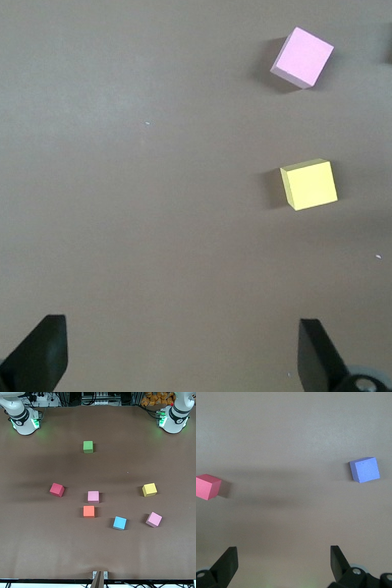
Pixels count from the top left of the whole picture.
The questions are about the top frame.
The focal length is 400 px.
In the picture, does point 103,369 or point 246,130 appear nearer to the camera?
point 246,130

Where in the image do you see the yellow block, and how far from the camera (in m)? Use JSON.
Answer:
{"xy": [308, 185], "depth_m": 0.572}

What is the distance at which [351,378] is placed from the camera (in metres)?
0.109

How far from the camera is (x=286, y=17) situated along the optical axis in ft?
1.937

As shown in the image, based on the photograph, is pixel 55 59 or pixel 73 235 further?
pixel 73 235

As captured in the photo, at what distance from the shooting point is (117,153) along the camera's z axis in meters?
0.643

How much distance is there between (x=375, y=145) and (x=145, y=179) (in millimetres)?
373

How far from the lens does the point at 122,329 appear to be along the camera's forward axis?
0.697m

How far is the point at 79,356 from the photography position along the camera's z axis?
71.2 cm

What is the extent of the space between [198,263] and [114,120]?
0.271 metres

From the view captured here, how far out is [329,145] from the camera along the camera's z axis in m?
0.620

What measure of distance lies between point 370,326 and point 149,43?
59.6 centimetres

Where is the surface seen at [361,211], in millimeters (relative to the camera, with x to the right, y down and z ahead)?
(269, 25, 635)

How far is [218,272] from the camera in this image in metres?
0.668

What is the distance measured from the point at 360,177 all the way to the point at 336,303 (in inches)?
8.51

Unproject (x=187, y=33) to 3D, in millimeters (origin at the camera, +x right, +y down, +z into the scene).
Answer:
(-13, -251, 604)

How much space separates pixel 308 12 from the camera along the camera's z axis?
0.587 meters

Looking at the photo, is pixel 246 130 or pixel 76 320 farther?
pixel 76 320
